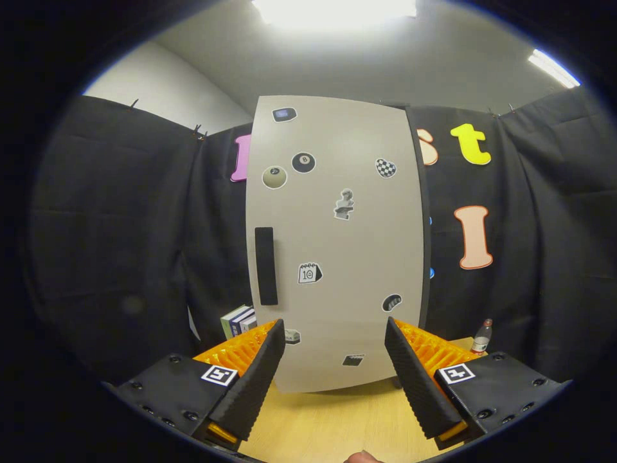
[request] Roughly how far is the small bottle @ <482, 335> from the spot at <442, 278> in the actual scene?
[a] 78.6 cm
[b] 39.0 cm
[c] 158.4 cm
[reply] b
[request] Depth to the small bottle @ <482, 335>, please.
[a] 97.2 cm
[b] 44.5 cm
[c] 212.1 cm
[reply] b
[request] Please estimate how far the spot at <194, 175> lies from the spot at <241, 228>.
[a] 431.6 cm
[b] 111.1 cm
[c] 219.0 cm
[d] 56.4 cm
[reply] d
[request] Which is closest to the camera between the spot at <194, 175> and the spot at <499, 295>?
[a] the spot at <499, 295>
[b] the spot at <194, 175>
[reply] a
[request] If you measured from the camera, would the spot at <419, 165> or the spot at <497, 334> be closer?
[a] the spot at <497, 334>
[b] the spot at <419, 165>
[reply] b
[request] the camera and the spot at <442, 278> less than 130 cm apart?
[a] No
[b] Yes
[reply] b
[request] Give me the depth of the spot at <241, 228>.
[a] 162.7 cm
[b] 101.8 cm
[c] 415.7 cm
[d] 260.1 cm
[reply] b
